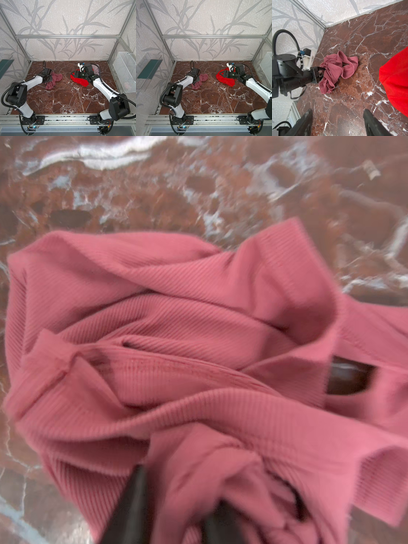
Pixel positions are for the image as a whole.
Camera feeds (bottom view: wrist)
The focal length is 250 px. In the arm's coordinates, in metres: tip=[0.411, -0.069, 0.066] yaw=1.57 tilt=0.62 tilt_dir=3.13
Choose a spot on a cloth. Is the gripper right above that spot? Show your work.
Cloth: pixel (168, 334)
Going straight down, the gripper lands at: (174, 483)
Offset right in the picture ≈ -0.002 m
Offset up in the picture ≈ 0.058 m
Picture right, in the arm's axes = (cos(yaw), sin(yaw)) = (cos(1.57), sin(1.57)) = (0.001, 1.000)
Picture up, in the arm's axes = (-sin(yaw), cos(yaw)) = (-1.000, 0.001)
Move = offset right * picture right + offset up * picture up = -0.002 * (0.001, 1.000) + 0.058 * (-1.000, 0.001) = (-0.058, -0.002) m
Goal = tip + move = (0.411, -0.069) + (-0.058, -0.002) = (0.353, -0.071) m
Distance to move = sqrt((-0.058)^2 + (-0.002)^2) = 0.058 m
Lined up (within 0.02 m)? 0.058 >= 0.02, so no
